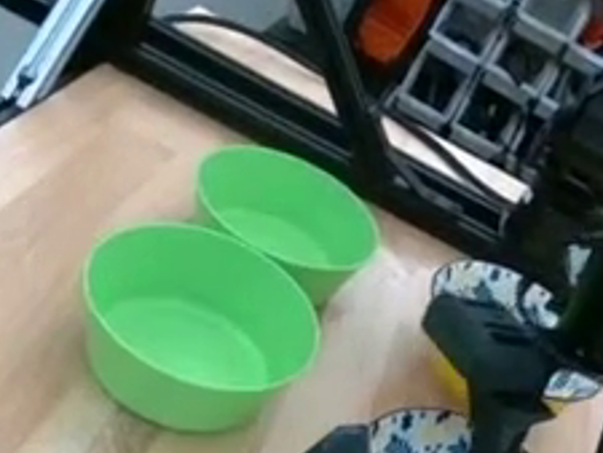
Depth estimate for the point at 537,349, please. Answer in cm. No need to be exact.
36 centimeters.
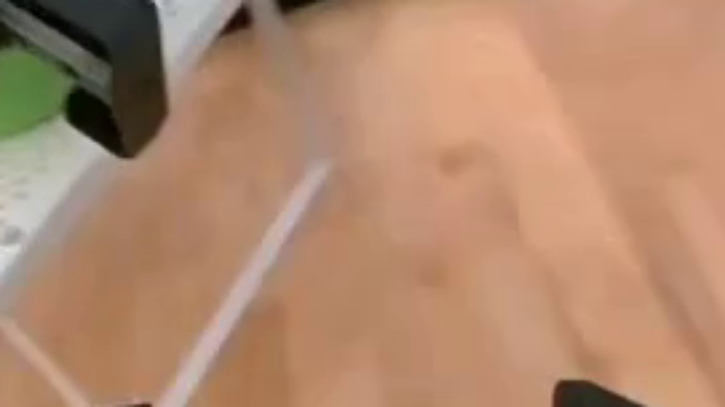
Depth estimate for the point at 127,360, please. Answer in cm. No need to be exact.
49 centimeters.
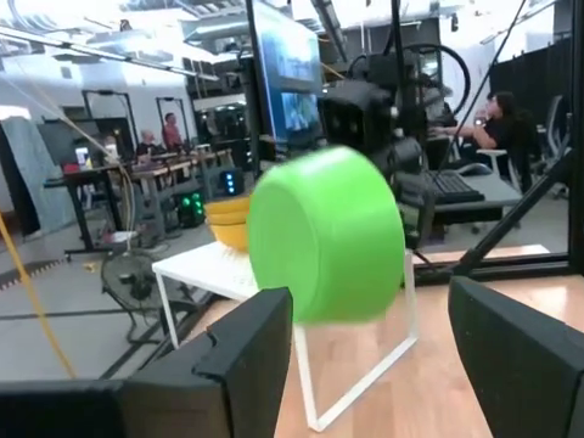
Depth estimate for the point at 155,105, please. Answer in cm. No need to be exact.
513 centimeters.
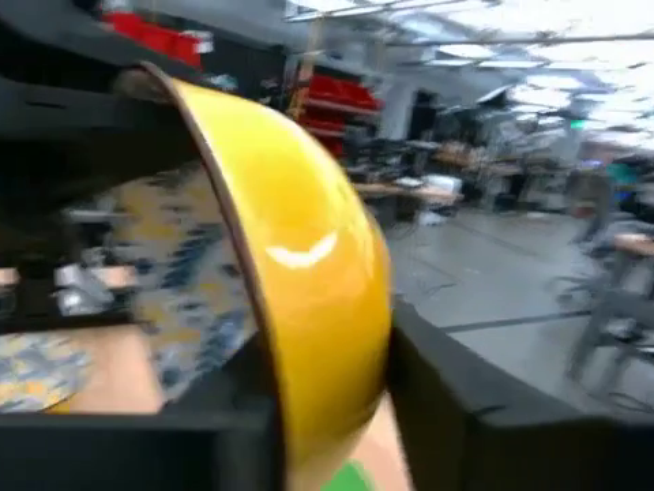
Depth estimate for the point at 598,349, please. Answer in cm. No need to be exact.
283 centimeters.
